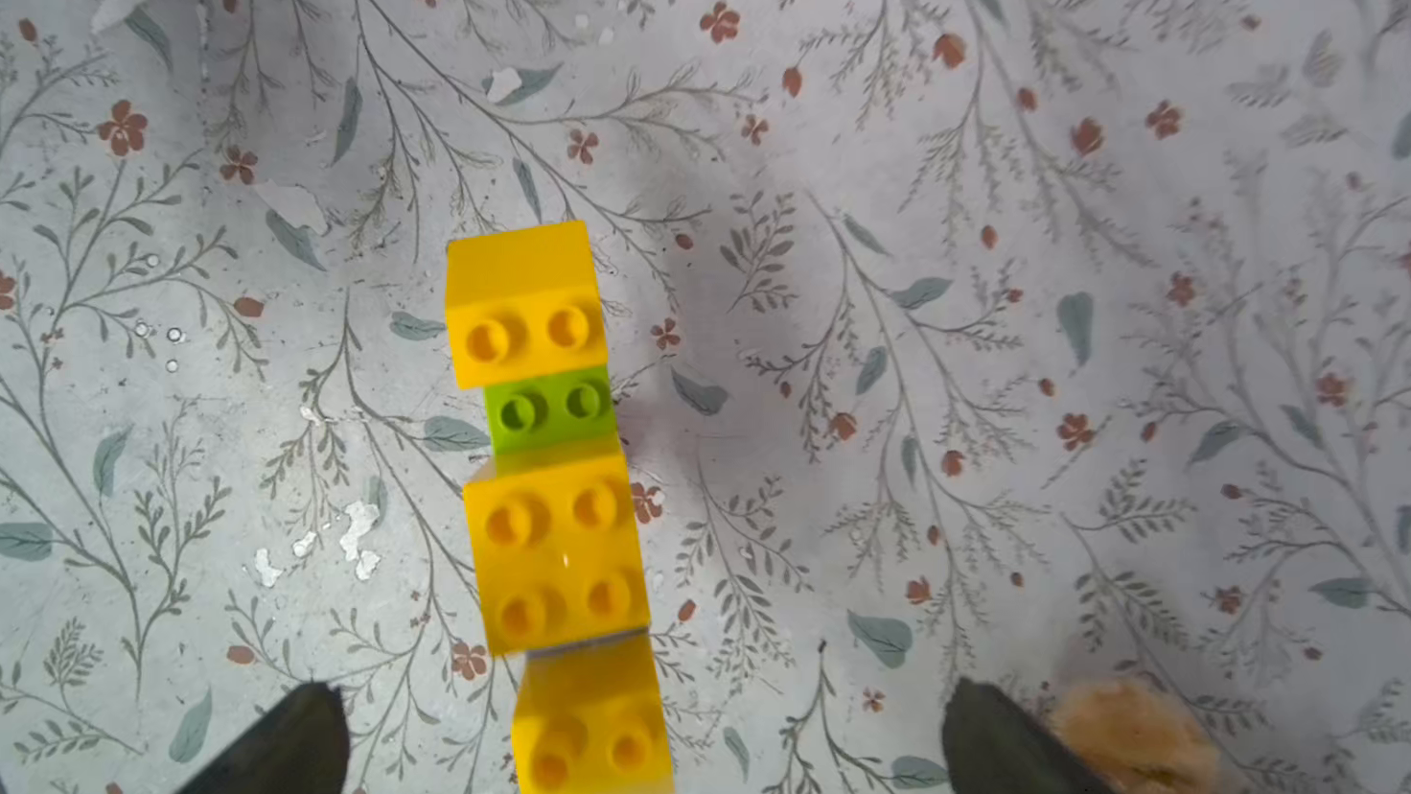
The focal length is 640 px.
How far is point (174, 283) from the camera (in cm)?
26.4
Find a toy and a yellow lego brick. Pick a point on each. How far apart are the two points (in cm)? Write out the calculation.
Toy: pixel (550, 511), depth ≈ 12.3 cm
Yellow lego brick: pixel (524, 315), depth ≈ 13.3 cm
Gap in the image plane ≈ 3.6 cm
Depth gap = 13.3 - 12.3 = 1.0 cm
Distance = √(gap in the image plane² + depth gap²) = √(3.6² + 1.0²) = 3.7 cm
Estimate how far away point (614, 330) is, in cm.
28.0
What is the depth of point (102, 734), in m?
0.261
